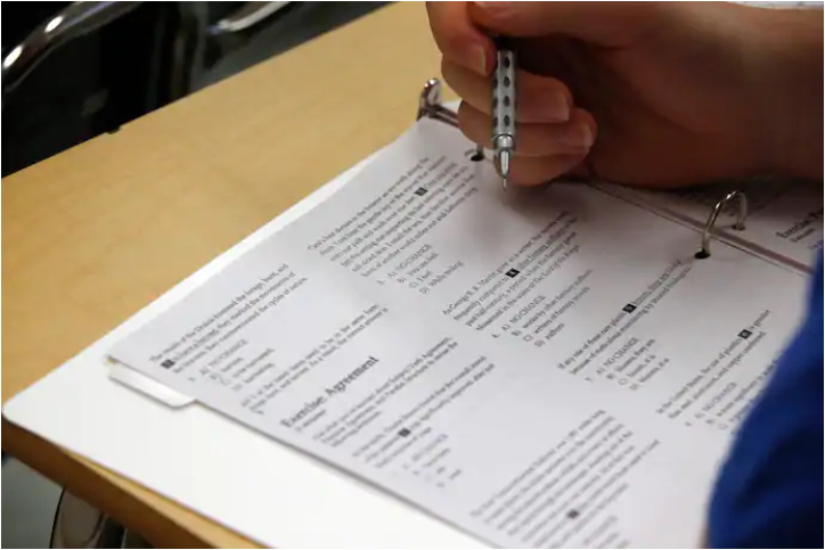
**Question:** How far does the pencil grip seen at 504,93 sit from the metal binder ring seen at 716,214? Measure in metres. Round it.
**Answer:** 0.08

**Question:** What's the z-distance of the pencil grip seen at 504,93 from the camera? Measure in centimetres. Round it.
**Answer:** 49

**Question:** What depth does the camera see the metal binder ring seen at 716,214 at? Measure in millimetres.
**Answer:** 481

